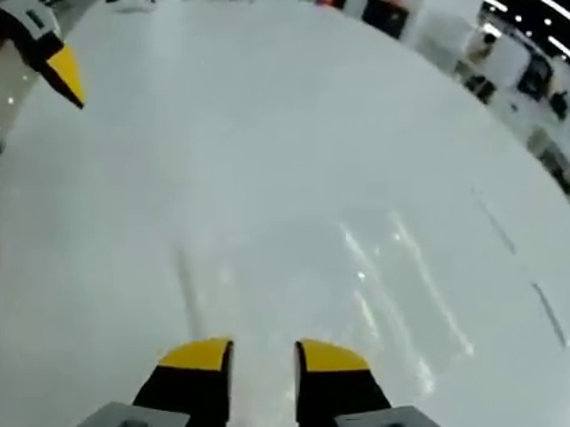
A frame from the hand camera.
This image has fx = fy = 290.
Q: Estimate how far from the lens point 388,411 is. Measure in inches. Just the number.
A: 2.2
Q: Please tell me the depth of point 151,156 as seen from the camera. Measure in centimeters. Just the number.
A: 24.6
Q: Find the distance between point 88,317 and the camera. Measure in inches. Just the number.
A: 5.7
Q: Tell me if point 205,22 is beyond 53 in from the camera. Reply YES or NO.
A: NO
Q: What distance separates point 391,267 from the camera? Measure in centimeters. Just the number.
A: 23.7
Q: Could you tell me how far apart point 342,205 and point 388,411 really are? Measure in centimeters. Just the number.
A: 22.2
